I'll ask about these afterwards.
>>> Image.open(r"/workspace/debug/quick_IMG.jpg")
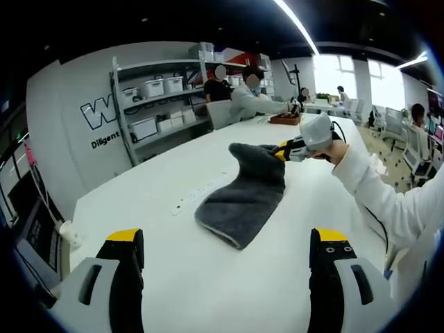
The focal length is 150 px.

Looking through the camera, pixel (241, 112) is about 147 cm away.
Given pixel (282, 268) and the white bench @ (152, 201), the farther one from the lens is the white bench @ (152, 201).
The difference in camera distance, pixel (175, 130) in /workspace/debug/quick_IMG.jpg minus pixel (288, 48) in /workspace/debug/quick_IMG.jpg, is -159 cm.
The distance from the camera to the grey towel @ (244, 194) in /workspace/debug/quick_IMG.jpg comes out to 39 cm.
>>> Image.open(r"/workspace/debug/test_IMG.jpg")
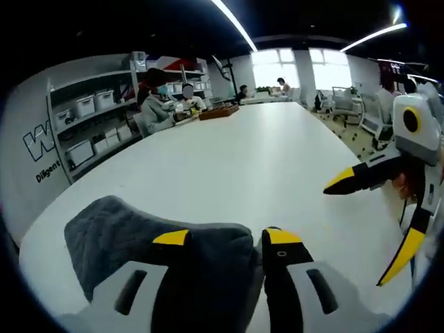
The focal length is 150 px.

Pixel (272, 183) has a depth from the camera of 24 cm.
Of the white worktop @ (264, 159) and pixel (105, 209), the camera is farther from the white worktop @ (264, 159).
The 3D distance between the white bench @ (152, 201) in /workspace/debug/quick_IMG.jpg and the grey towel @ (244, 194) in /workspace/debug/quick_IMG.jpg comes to 33 cm.
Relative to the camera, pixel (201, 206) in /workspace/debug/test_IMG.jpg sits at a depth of 22 cm.
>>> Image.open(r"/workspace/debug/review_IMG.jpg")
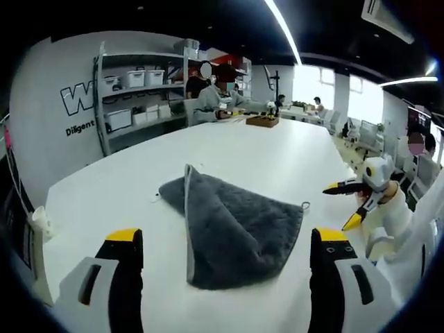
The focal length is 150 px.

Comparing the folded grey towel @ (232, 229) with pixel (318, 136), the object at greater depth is pixel (318, 136).
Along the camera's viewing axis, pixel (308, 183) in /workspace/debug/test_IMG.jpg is 21 cm out.
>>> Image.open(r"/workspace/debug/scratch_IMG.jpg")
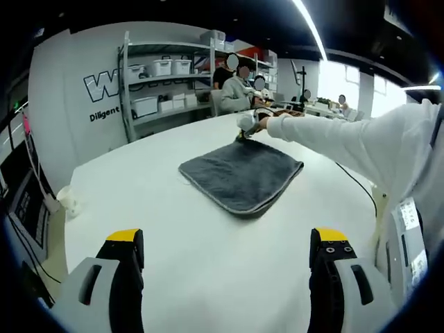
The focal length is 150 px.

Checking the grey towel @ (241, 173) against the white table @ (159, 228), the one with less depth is the white table.
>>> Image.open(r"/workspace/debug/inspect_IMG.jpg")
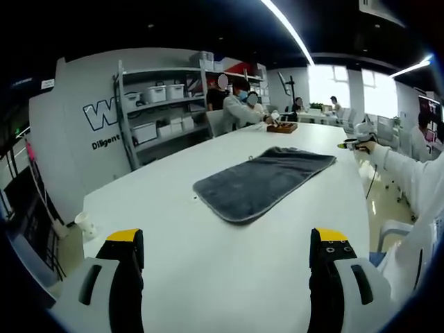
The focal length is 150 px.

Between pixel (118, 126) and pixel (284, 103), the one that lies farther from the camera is pixel (284, 103).
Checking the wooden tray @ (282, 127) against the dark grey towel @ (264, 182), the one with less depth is the dark grey towel.
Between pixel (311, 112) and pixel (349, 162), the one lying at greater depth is pixel (311, 112).
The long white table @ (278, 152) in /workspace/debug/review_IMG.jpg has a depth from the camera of 70 cm.
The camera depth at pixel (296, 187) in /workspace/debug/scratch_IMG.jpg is 40 cm.
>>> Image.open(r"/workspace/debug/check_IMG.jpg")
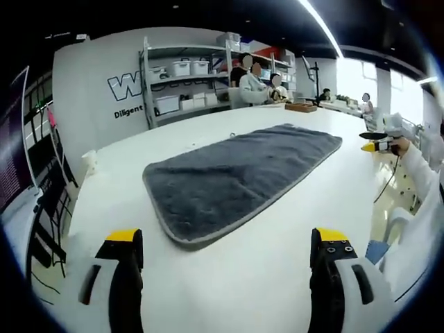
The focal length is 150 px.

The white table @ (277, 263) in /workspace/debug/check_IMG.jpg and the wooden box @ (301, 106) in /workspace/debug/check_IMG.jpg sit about 138 cm from each other.
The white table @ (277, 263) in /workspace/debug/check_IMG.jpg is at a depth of 15 cm.
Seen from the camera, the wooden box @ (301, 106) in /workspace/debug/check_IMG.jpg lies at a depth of 116 cm.
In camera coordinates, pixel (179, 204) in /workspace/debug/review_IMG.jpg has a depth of 35 cm.
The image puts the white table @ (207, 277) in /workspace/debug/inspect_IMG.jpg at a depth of 24 cm.
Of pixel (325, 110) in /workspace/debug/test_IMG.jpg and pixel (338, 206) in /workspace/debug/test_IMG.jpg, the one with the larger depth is pixel (325, 110) in /workspace/debug/test_IMG.jpg.
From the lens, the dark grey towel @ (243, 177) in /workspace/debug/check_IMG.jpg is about 32 cm away.
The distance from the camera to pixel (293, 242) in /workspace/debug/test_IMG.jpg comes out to 8 cm.
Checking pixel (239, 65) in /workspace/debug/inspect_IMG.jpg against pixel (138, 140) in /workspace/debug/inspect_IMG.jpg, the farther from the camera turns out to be pixel (239, 65) in /workspace/debug/inspect_IMG.jpg.
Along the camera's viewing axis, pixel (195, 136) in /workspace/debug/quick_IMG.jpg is 311 cm out.
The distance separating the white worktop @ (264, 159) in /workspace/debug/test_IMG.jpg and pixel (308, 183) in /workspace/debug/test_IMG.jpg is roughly 13 cm.
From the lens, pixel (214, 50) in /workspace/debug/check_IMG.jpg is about 206 cm away.
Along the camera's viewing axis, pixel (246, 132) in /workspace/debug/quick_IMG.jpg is 108 cm out.
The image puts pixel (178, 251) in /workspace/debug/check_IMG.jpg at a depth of 18 cm.
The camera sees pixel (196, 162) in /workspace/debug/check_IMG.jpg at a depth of 40 cm.
